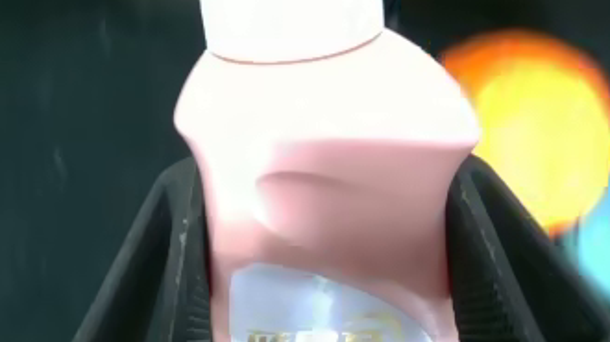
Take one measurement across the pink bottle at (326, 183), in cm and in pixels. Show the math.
Physical size ≈ 4.1 cm
Opposite edges: (204, 183), (448, 183)
Size in the image = 448 − 204 = 244 px
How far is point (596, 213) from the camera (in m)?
0.25
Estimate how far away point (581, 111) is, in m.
0.20
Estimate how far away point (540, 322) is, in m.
0.08
